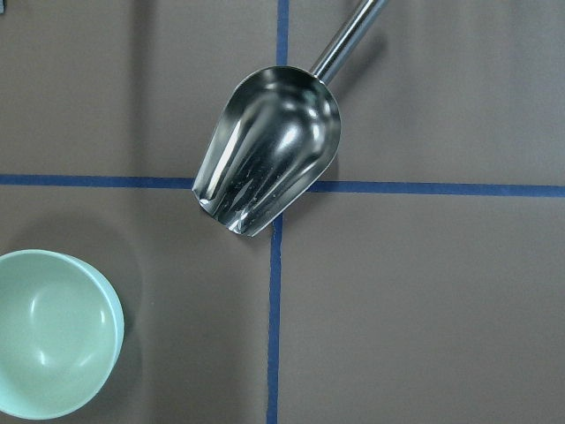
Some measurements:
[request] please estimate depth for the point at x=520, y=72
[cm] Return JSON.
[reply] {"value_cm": 35.8}
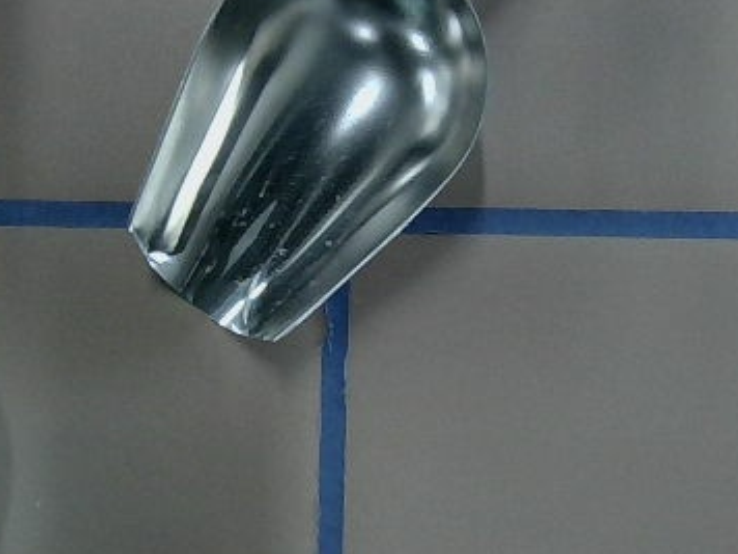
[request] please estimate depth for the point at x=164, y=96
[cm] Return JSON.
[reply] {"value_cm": 36.4}
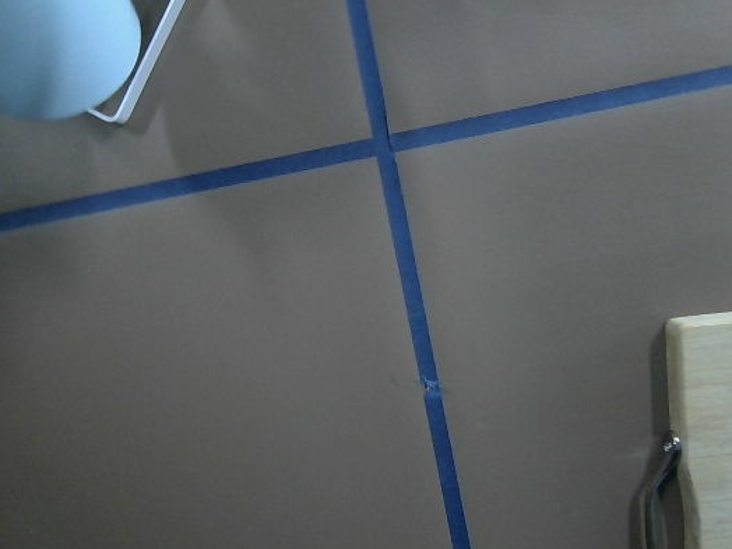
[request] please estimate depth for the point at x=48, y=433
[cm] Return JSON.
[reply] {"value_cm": 36.0}
